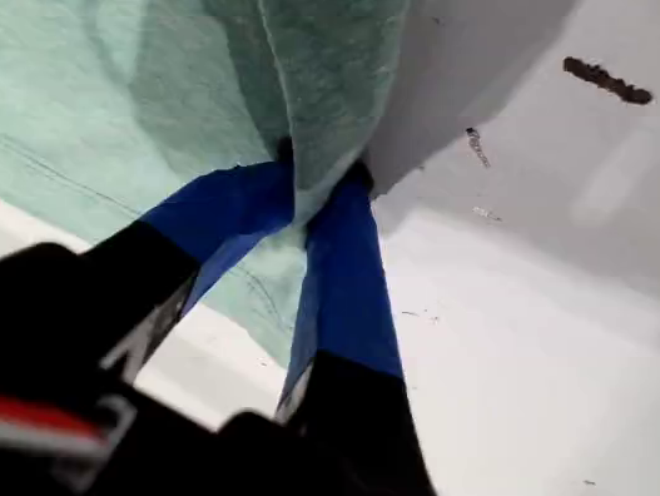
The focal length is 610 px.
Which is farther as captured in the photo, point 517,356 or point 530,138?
point 517,356

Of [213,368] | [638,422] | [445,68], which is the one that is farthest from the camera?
[213,368]

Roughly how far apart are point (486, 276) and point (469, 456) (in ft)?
0.270

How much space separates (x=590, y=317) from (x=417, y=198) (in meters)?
0.055

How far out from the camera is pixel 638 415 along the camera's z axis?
0.580ft

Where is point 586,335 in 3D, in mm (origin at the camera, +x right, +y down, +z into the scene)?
(68, 23, 167)

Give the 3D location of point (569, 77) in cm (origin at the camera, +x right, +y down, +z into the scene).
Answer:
(4.9, -3.5, 12.7)

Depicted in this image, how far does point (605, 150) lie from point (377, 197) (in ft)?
0.183

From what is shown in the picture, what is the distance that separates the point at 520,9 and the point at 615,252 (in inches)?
2.47

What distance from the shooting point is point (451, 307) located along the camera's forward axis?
7.07 inches

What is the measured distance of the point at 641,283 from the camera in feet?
0.497

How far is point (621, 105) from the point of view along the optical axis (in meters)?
0.127

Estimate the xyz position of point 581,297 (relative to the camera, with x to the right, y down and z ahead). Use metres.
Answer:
(0.064, 0.013, 0.160)

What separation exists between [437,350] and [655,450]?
6.6 cm

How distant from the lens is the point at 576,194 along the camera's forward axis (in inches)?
5.62

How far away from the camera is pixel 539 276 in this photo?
0.528 feet

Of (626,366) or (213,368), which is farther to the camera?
(213,368)

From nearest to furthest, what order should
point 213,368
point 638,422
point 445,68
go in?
1. point 445,68
2. point 638,422
3. point 213,368

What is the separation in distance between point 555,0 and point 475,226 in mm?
58

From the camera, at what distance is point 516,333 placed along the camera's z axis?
0.176m

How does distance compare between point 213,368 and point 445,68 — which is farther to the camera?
point 213,368

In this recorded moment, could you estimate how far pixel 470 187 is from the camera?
152 mm

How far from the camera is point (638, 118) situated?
0.417 ft
